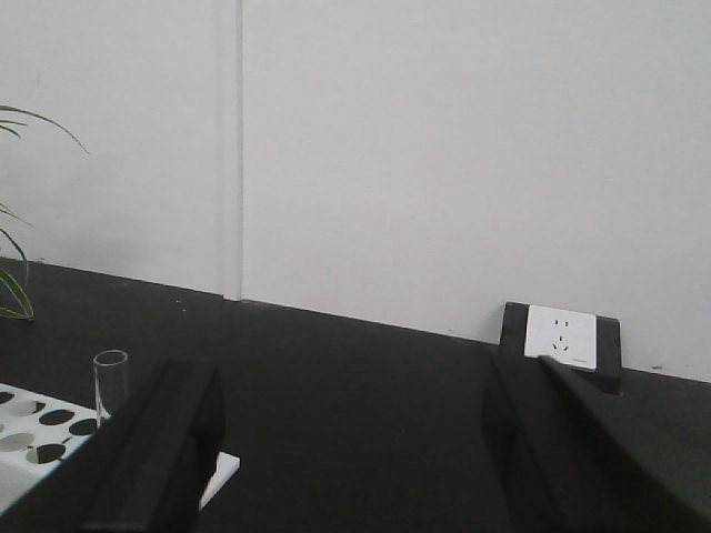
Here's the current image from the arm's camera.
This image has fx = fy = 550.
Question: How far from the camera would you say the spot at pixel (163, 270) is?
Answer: 958 millimeters

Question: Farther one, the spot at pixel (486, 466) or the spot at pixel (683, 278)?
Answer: the spot at pixel (683, 278)

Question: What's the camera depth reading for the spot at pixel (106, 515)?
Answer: 69 millimeters

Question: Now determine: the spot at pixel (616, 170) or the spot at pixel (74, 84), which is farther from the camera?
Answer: the spot at pixel (74, 84)

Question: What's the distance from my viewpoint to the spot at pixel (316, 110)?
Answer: 805 millimeters

